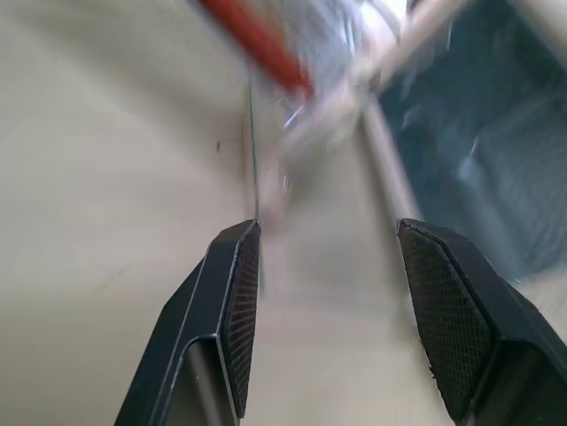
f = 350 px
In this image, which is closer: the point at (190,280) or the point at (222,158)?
the point at (190,280)

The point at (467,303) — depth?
6 centimetres

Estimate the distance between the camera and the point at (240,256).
8 centimetres

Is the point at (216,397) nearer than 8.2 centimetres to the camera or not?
yes

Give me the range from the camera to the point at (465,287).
7 centimetres

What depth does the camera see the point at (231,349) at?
6 centimetres

